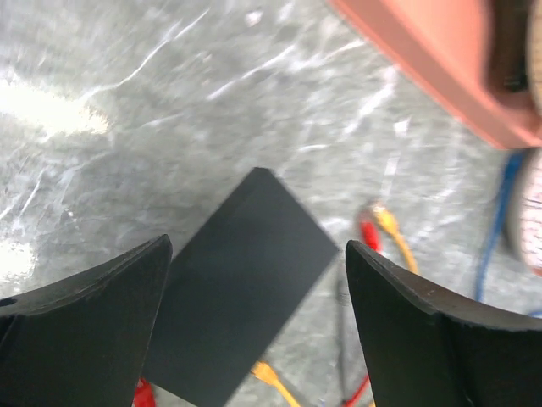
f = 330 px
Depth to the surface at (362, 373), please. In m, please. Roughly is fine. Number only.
0.35

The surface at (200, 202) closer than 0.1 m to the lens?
No.

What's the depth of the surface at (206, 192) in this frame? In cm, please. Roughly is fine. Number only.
24

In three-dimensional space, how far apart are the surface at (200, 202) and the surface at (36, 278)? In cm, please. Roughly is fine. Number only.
11

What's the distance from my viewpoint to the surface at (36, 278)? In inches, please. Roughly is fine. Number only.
8

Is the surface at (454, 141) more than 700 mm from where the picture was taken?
No.

